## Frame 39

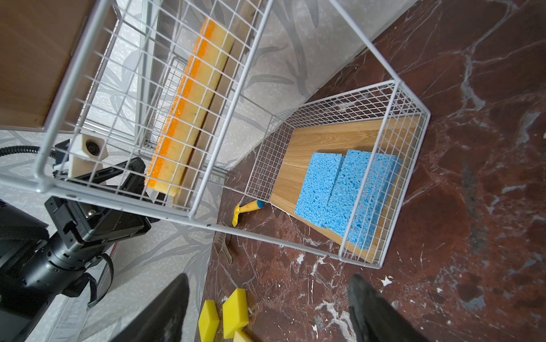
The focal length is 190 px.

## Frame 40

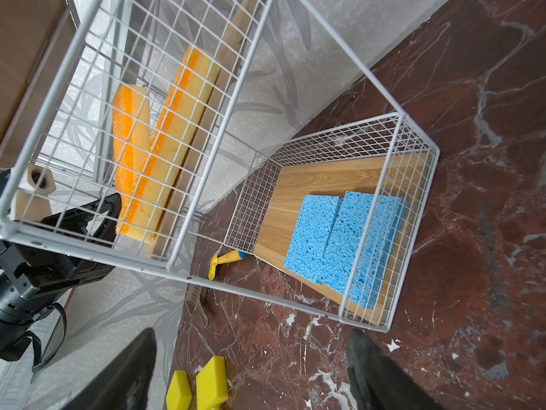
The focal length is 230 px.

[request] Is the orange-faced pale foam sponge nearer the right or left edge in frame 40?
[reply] Left.
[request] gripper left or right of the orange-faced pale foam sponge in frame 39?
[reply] Right.
